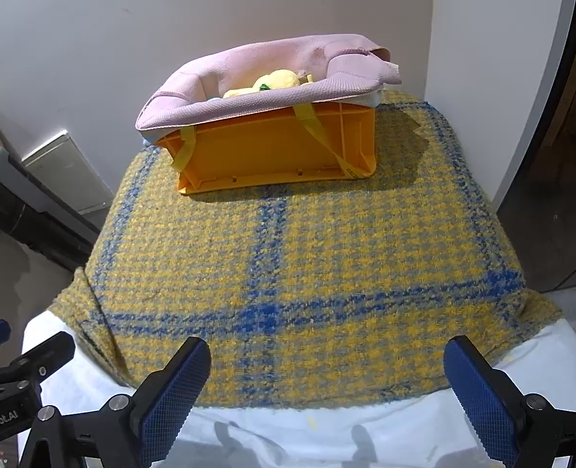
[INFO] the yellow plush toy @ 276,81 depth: 38 centimeters.
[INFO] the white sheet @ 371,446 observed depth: 20 centimeters.
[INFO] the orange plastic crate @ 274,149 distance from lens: 36 centimeters.
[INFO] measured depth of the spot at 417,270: 29 centimeters.
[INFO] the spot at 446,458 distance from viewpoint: 17 centimeters.
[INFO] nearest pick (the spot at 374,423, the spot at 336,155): The spot at 374,423.
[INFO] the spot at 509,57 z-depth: 21 centimeters.
